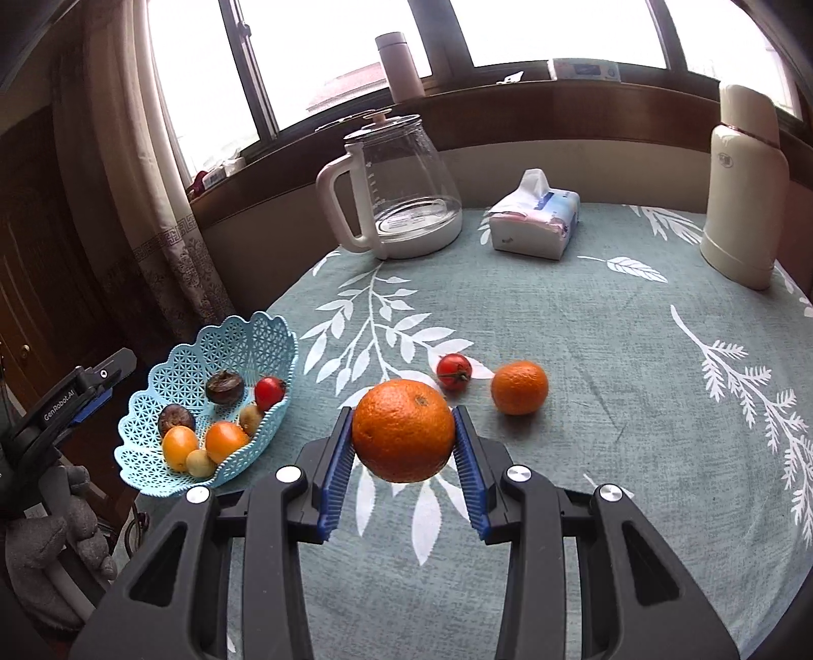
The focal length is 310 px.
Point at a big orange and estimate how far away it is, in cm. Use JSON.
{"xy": [403, 429], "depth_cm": 9.7}
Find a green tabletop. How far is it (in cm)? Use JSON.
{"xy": [584, 356], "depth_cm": 21.8}
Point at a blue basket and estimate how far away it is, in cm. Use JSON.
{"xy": [153, 386], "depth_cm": 25.9}
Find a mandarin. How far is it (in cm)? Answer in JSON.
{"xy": [519, 387], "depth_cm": 18.3}
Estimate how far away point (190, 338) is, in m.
0.960
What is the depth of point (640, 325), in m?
0.216
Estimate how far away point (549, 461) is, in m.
0.169
